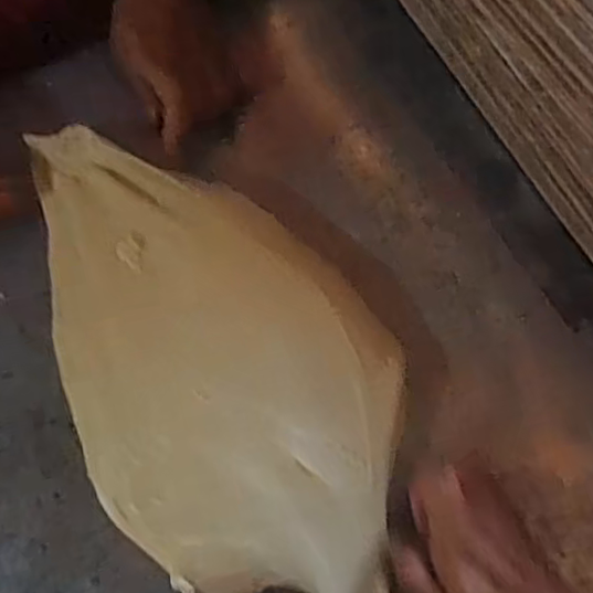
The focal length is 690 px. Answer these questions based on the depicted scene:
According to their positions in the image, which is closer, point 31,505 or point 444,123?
point 31,505

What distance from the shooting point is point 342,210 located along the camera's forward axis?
555 millimetres

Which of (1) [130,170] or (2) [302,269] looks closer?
(2) [302,269]

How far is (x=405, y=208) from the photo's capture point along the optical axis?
0.55 m

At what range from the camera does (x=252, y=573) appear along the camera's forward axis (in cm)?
44.5

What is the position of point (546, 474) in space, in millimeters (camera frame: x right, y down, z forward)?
(177, 126, 474)

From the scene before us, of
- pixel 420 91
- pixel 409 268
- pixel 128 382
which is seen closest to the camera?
pixel 128 382

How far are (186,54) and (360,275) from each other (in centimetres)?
23.5

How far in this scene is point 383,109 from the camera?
0.59 m

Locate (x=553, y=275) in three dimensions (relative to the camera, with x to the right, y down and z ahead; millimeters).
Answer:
(204, -17, 524)

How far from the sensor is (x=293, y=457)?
1.487ft

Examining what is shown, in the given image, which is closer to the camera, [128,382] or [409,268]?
[128,382]

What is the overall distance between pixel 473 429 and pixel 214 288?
0.21 m

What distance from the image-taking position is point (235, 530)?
0.45m

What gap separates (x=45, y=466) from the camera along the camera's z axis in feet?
1.66

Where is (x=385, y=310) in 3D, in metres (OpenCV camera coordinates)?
(0.070, 0.011, 0.527)

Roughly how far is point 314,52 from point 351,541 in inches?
16.04

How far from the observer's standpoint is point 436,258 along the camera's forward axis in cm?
53.0

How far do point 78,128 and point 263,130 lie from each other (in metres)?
0.15

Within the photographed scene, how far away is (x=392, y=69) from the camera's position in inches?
23.52

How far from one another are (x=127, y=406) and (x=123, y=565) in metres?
0.11

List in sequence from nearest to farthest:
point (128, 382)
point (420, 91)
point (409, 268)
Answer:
point (128, 382)
point (409, 268)
point (420, 91)

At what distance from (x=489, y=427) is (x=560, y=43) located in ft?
0.88
